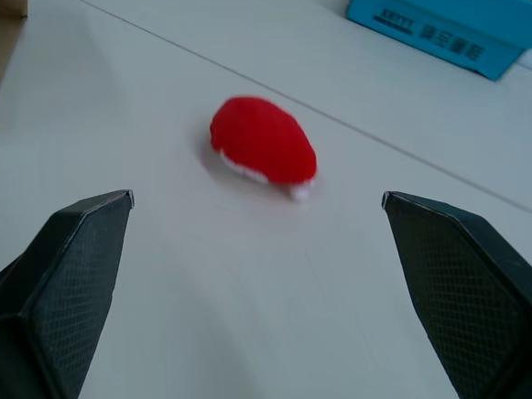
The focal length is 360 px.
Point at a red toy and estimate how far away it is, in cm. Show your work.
Location: (262, 141)
Edge pixels: (213, 117), (316, 167)
Apparent size = √((316 − 213)² + (167 − 117)²) = 114 px
Physical size ≈ 6.8 cm
Distance = focal length × physical size / apparent size = 360 × 6.8 / 114 = 21.5 cm
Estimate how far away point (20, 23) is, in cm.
26.8
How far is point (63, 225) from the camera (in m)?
0.069
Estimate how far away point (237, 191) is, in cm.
20.9
